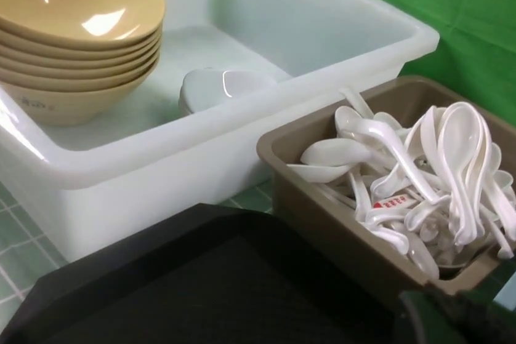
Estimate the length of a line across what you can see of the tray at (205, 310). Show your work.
True span ≈ 29.7 cm
Edges: (25, 300), (373, 300)
Span in pixels = 373 - 25 = 348 px
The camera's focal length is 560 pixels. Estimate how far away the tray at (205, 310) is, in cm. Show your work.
Depth = focal length × true span / span in pixels = 560 × 29.7 / 348 = 47.8 cm
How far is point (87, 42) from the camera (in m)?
0.52
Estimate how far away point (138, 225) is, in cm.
50.4
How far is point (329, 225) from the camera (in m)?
0.50
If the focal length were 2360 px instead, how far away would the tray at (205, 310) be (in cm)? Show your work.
Depth = focal length × true span / span in pixels = 2360 × 29.7 / 348 = 201.4 cm
